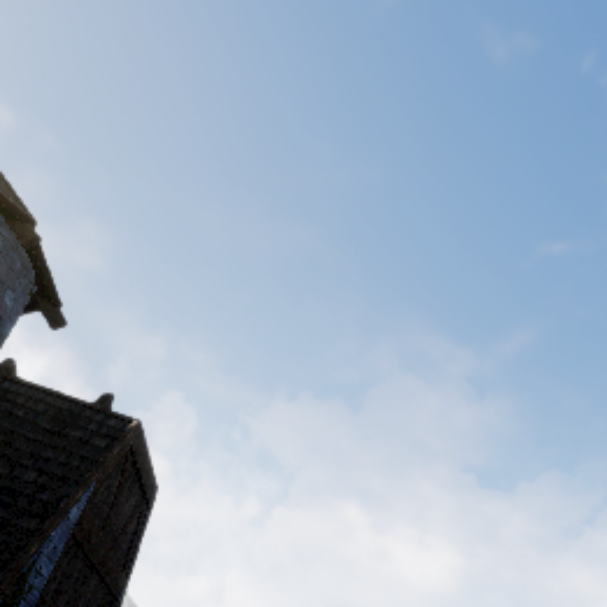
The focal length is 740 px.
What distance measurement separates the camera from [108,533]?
11.7 meters

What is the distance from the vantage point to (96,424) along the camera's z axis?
11097mm

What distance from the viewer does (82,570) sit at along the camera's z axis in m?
11.0

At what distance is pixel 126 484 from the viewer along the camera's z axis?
11950 millimetres

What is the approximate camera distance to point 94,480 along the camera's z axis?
9988mm

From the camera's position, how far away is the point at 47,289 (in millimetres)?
14948
